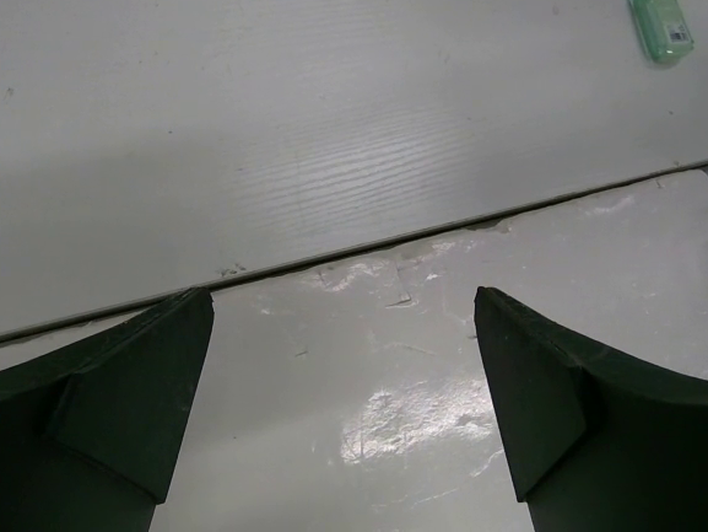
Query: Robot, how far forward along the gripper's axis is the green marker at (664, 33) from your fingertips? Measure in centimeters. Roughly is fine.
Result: 21 cm
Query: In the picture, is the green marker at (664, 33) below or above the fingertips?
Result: above
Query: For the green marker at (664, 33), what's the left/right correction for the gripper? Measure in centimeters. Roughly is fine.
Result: right 20 cm
